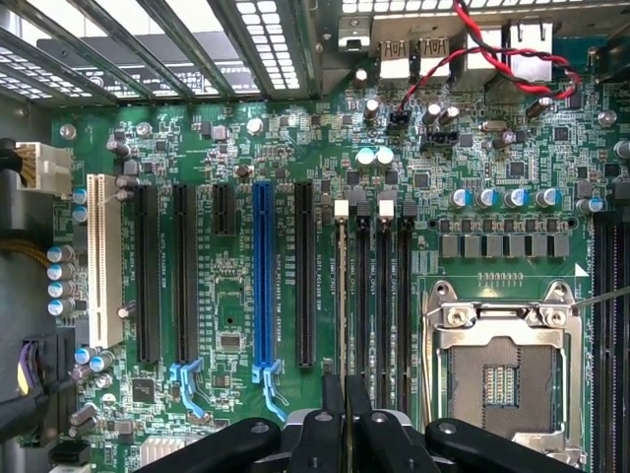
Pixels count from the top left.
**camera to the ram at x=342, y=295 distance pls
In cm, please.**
Approx. 19.2 cm

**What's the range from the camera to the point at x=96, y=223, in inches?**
Approx. 7.5 in

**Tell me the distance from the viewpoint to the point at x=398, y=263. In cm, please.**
Approx. 19.4 cm

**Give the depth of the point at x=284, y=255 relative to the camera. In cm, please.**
Approx. 19.9 cm

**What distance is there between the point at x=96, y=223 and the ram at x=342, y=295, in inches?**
Approx. 5.0 in

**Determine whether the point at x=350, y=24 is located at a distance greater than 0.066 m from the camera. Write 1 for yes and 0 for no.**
1

